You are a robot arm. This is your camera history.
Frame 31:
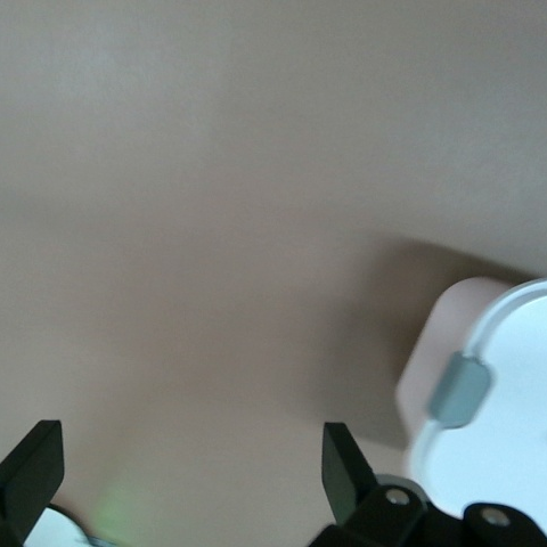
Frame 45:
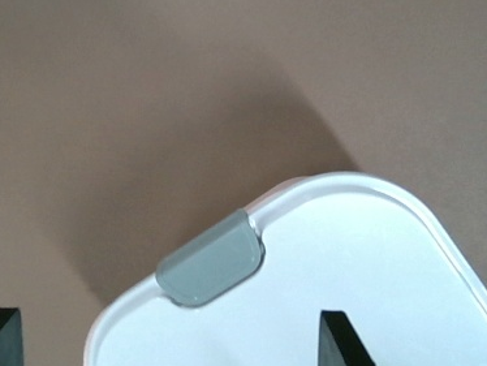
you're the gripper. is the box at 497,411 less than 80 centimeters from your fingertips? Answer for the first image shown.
Yes
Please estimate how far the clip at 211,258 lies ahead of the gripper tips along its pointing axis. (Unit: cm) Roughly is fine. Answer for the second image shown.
Approx. 12 centimeters
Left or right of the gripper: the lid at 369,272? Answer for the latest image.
Right
